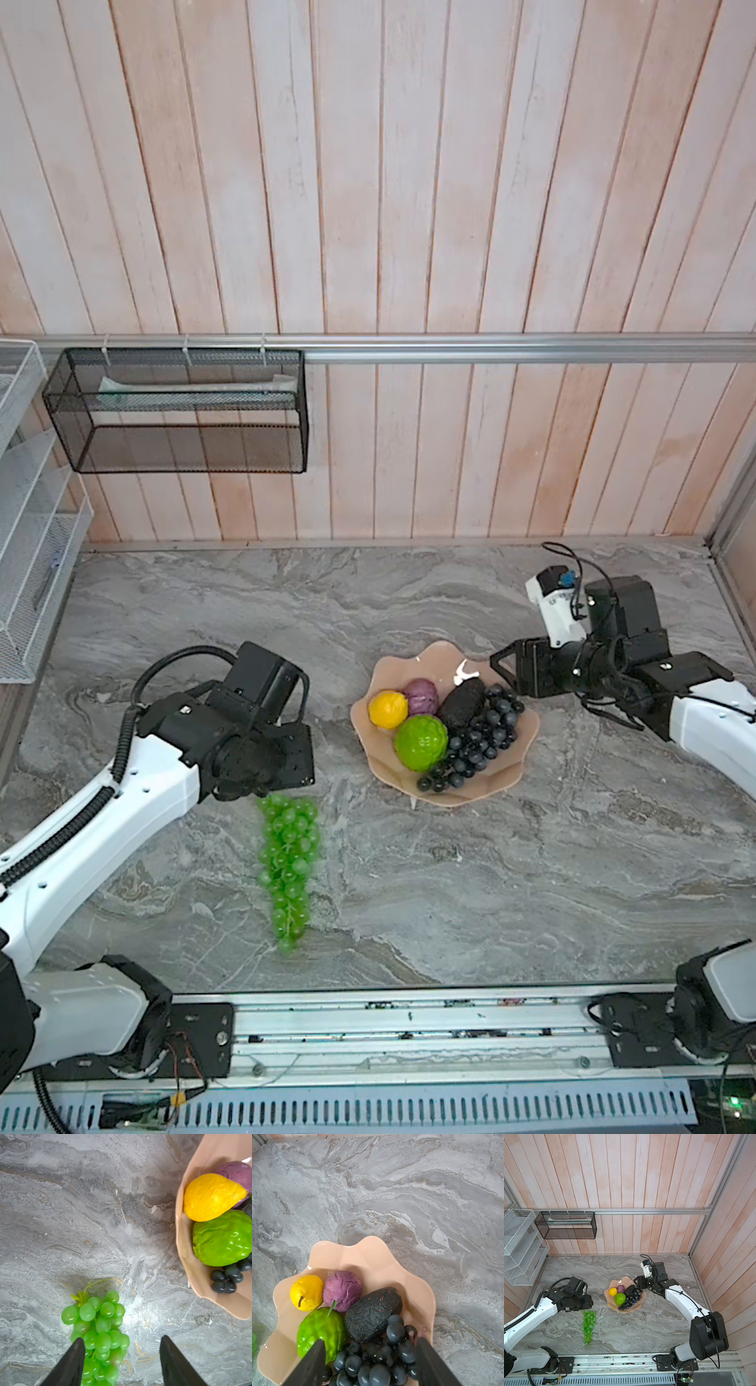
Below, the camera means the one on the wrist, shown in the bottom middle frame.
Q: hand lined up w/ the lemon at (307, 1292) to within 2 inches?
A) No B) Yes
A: A)
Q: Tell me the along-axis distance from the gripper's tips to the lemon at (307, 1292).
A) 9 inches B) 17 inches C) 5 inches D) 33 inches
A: C)
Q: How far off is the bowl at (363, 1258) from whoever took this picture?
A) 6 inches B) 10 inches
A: B)
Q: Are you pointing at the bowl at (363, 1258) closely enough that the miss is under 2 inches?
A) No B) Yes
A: B)
